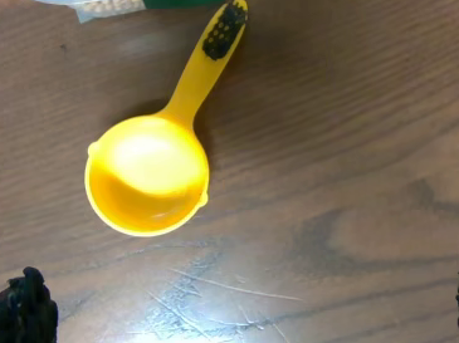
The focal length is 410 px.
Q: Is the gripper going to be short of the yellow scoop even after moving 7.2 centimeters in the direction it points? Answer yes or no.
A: Yes.
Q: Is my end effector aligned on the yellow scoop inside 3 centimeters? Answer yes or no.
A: No.
